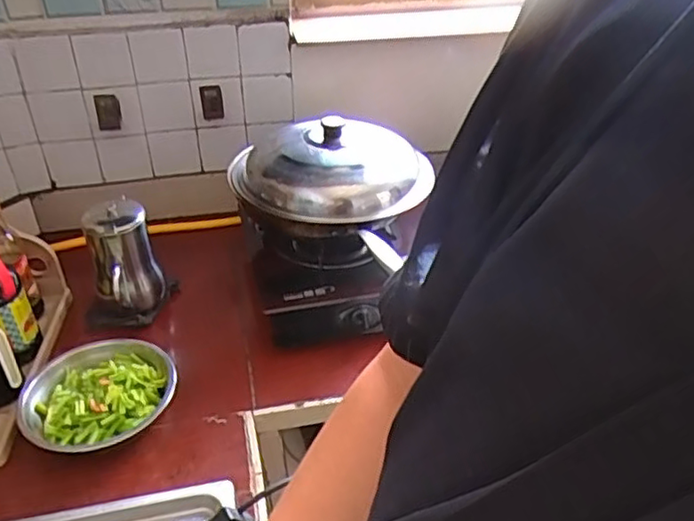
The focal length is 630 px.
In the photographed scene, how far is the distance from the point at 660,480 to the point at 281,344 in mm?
971

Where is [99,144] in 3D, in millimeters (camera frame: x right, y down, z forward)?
(-620, -291, 1575)

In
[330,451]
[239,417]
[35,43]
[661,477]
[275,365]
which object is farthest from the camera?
[35,43]

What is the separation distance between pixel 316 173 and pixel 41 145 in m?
0.84

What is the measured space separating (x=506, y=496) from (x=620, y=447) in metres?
0.04

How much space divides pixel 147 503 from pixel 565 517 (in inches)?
30.77

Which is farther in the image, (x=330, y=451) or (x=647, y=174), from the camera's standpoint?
(x=330, y=451)

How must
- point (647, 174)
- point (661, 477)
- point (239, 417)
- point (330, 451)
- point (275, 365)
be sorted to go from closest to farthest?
point (661, 477) < point (647, 174) < point (330, 451) < point (239, 417) < point (275, 365)

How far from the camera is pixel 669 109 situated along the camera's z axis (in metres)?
0.19

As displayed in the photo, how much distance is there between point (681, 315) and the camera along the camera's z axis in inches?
6.85

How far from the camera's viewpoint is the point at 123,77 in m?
1.54

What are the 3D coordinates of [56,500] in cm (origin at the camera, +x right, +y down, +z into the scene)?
(-39.1, 32.3, 84.3)

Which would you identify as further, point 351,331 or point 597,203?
point 351,331

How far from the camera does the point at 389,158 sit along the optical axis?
3.841 feet

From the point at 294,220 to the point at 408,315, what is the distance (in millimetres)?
790

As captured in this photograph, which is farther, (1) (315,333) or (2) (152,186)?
(2) (152,186)

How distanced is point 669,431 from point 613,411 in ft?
0.05

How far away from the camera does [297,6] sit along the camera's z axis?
141.8 centimetres

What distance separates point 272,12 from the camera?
1353mm

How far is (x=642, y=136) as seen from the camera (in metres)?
0.19

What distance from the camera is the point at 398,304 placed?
337mm

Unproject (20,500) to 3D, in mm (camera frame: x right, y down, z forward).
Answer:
(-442, 325, 851)

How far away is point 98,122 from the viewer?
153.4cm
